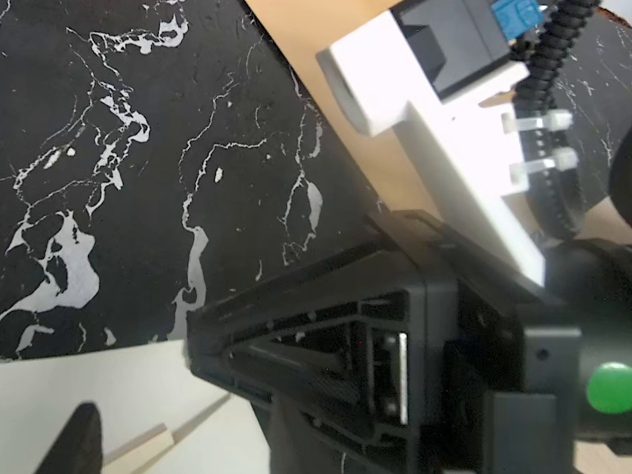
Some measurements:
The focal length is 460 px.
<question>What distance separates pixel (251, 128) from pixel (524, 423) in cm? Leave out the unit.</question>
<answer>17.2</answer>
<question>Compute the depth of pixel (604, 347) in camera coordinates. Use cm. Leave out the unit.</question>
<answer>15.5</answer>
<question>In this picture, how far from the camera is pixel (251, 128) in cm? Leave out the unit.</question>
<answer>24.8</answer>
<question>How far back from the lens is pixel (542, 157) in cm? Leave out the unit.</question>
<answer>14.9</answer>
<question>Please report the distance between the lens and pixel (112, 17). Use cm. Leave out the unit.</question>
<answer>22.8</answer>
<question>distance camera pixel (611, 459)
Use cm. Leave out the unit.</question>
<answer>28.1</answer>
<question>What's the 3D distance pixel (604, 347) to pixel (112, 17) in cm? Leave out the unit.</question>
<answer>24.5</answer>
